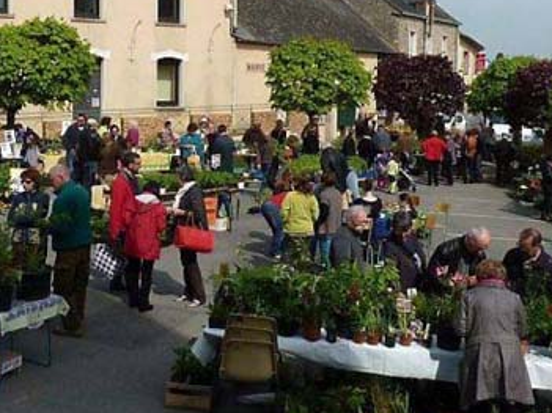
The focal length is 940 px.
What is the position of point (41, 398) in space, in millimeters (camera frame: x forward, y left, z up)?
(7758, 1973, -1619)

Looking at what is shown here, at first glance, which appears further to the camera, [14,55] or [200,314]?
[14,55]

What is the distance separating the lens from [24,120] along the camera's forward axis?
85.8ft

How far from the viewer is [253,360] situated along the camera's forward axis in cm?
692

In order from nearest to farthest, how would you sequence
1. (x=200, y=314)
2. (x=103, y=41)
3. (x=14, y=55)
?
(x=200, y=314)
(x=14, y=55)
(x=103, y=41)

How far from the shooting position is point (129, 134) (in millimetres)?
21032

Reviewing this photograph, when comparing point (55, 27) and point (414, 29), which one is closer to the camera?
point (55, 27)

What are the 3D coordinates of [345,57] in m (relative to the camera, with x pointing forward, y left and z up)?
(27.46, -2.00, 4.34)

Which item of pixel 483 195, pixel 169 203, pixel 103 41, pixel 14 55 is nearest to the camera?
pixel 169 203

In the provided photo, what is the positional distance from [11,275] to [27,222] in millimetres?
1300

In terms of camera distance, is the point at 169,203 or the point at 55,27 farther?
the point at 55,27

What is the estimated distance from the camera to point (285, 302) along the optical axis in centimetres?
737

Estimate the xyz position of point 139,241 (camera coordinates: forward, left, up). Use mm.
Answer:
(9932, 1463, -370)

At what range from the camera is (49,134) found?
2669 centimetres

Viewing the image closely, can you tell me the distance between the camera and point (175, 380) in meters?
7.88

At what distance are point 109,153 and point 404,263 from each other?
9048 mm

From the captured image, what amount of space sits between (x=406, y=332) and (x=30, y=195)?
558 cm

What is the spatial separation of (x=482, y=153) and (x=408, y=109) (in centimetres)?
445

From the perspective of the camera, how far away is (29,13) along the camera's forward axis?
86.8 feet

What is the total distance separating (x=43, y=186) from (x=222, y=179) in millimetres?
3566

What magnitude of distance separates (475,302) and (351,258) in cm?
235

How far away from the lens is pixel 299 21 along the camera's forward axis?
38079 mm

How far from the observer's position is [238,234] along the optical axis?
16.0 metres
